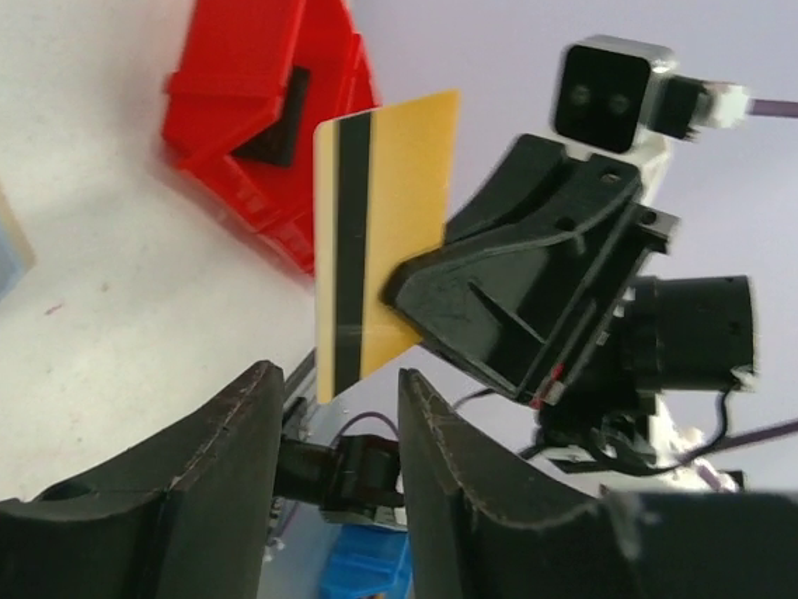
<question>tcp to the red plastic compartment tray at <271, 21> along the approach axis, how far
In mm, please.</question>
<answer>298mm</answer>
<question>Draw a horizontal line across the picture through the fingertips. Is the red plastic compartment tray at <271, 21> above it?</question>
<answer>yes</answer>
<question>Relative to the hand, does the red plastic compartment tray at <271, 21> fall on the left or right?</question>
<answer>left</answer>
